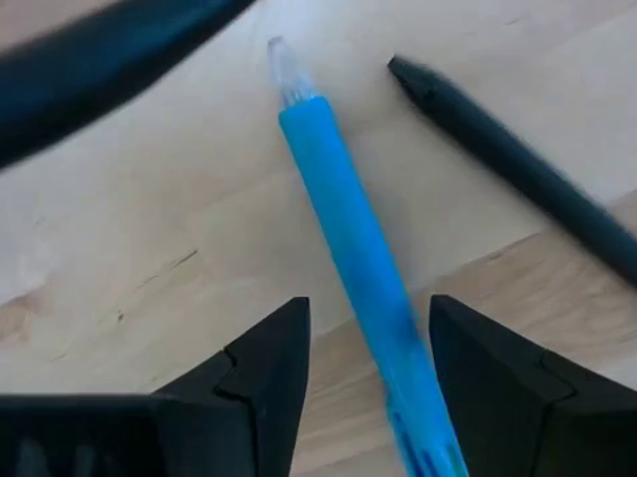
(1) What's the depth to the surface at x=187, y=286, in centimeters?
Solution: Its depth is about 12.5 centimeters.
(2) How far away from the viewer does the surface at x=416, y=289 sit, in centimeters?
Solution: 12.3 centimeters from the camera.
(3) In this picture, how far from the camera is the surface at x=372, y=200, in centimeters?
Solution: It's about 11.8 centimeters away.
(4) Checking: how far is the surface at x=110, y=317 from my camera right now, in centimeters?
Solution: I'd estimate 12.7 centimeters.
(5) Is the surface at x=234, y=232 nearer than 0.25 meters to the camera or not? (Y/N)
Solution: Y
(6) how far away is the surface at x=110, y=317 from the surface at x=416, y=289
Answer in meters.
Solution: It's about 0.090 meters.
